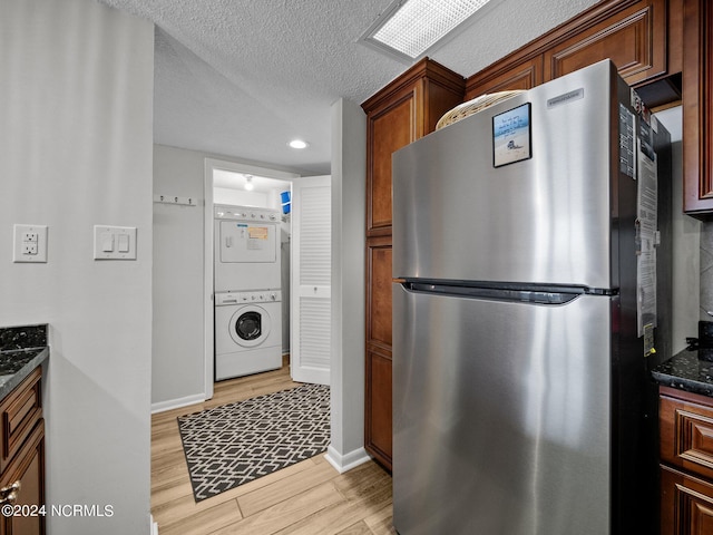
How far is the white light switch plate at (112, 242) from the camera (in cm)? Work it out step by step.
Edges: (93, 242), (136, 242)
Actual size: about 17.7 cm
Size in pixels = 136 - 93 = 43 px
Focal length: about 320 px
Distance from the camera = focal length * actual size / size in pixels = 320 * 17.7 / 43 = 131.7 cm
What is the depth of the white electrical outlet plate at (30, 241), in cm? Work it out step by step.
Edges: (30, 224), (30, 262)
Actual size: about 13.9 cm
Size in pixels = 262 - 224 = 38 px
Distance from the camera = focal length * actual size / size in pixels = 320 * 13.9 / 38 = 117.1 cm
